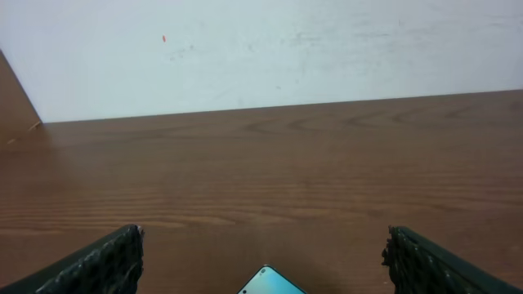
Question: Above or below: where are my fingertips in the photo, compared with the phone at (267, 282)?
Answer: Above.

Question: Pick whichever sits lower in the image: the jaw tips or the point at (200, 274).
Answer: The point at (200, 274).

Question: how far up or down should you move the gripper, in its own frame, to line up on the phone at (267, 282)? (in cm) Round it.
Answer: Down 15 centimetres.

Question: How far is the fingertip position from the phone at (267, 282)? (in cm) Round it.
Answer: 18 centimetres.

